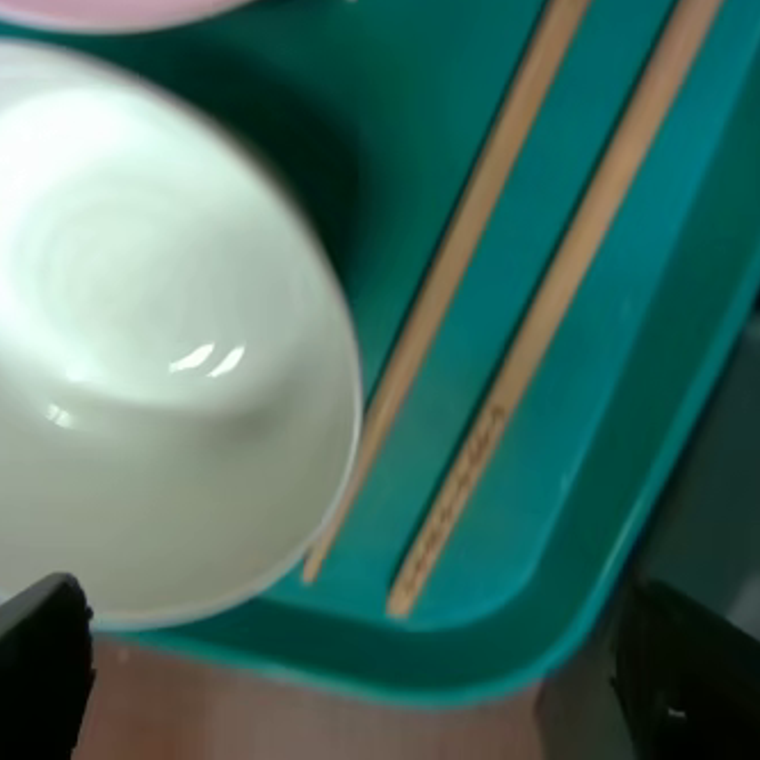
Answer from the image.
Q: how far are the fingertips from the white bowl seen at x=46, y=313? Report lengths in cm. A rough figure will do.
12

